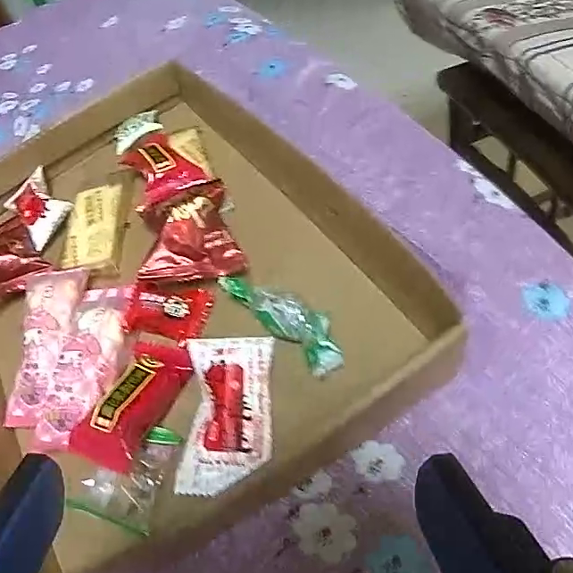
Nudging the small red sachet @ x=143, y=394 so it sits further from the image's vertical centre line means moving it which way, right or left?
left
Turning the photo upside down by flipping it top to bottom, on which side would the small red sachet @ x=143, y=394 appear, right or left?
left
